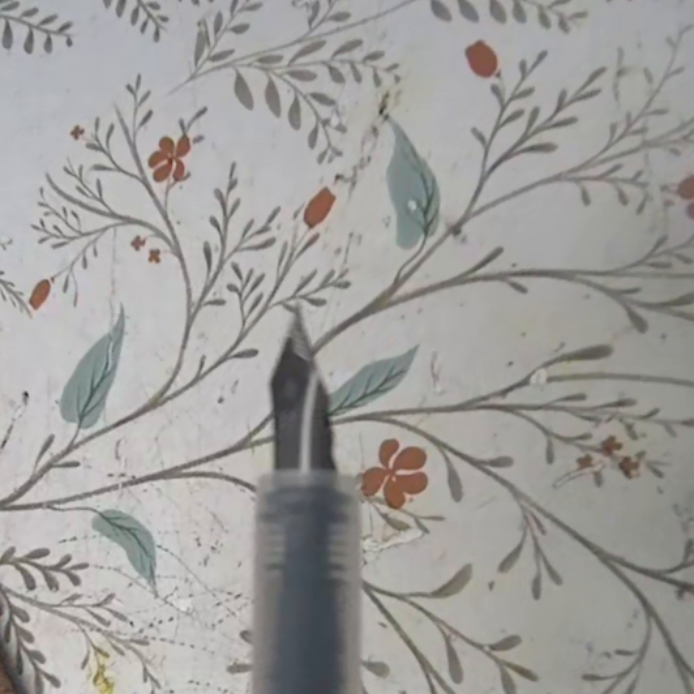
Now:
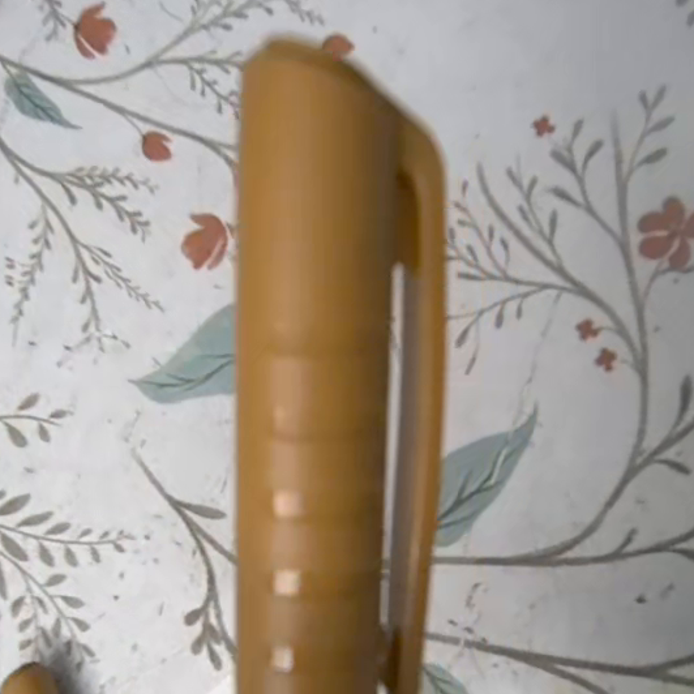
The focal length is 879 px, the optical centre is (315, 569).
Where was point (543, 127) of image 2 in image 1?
[77, 132]
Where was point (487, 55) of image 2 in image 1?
[33, 106]
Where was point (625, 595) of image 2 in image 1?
[210, 402]
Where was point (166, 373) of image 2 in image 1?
out of view
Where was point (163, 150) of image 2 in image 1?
out of view
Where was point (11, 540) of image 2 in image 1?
out of view
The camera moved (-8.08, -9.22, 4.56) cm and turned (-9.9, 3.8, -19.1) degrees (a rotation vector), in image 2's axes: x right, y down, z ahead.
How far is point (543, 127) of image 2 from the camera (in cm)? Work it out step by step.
In image 1: (77, 132)
Lens distortion: small, but non-square pixels can throw off triangulation
Depth ≈ 17.7 cm
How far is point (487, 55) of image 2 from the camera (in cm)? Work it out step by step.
In image 1: (33, 106)
Lens distortion: small, but non-square pixels can throw off triangulation
Depth ≈ 18.1 cm
